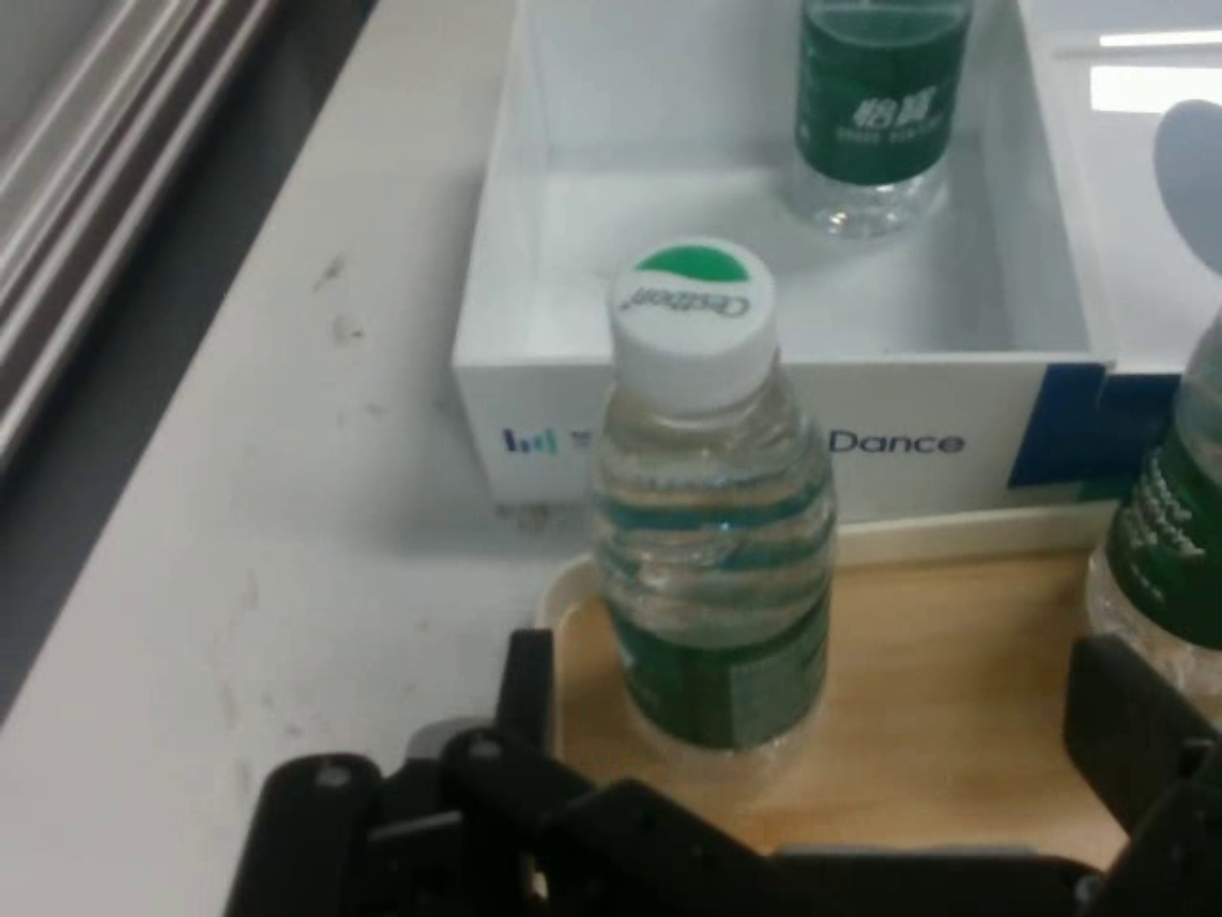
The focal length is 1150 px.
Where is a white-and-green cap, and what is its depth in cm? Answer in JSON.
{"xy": [694, 306], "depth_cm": 21.5}
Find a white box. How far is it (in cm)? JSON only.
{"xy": [936, 323], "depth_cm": 45.3}
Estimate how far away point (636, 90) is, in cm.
50.2
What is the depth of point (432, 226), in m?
0.517
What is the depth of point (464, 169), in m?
0.537
